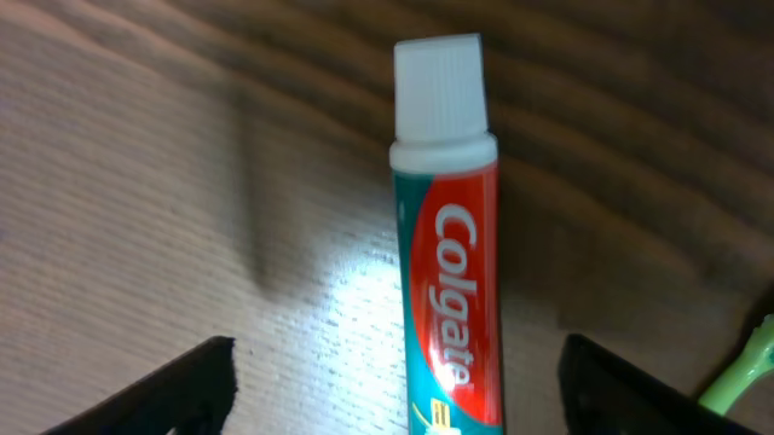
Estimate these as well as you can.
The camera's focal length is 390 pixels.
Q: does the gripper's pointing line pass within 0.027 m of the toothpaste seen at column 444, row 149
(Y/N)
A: N
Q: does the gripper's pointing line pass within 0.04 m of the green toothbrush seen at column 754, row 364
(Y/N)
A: N
